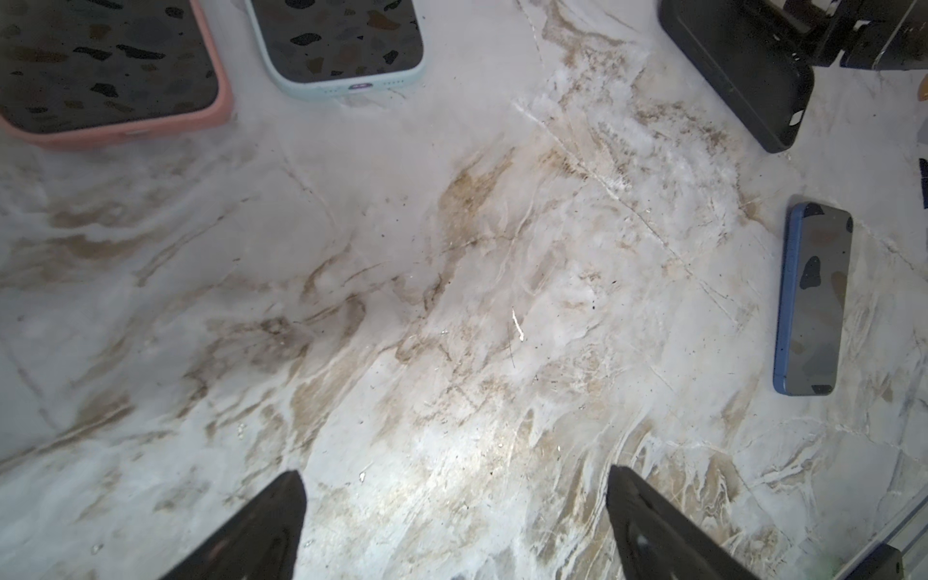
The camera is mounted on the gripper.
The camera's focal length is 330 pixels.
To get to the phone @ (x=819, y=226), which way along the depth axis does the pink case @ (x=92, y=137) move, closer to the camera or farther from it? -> farther
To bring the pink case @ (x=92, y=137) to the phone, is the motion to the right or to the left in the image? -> right
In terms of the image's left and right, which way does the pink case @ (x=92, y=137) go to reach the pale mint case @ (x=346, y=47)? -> right
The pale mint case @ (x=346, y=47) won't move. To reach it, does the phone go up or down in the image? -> up
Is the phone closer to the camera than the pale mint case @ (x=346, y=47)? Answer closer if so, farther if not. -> farther
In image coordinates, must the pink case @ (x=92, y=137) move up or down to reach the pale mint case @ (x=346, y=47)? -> up
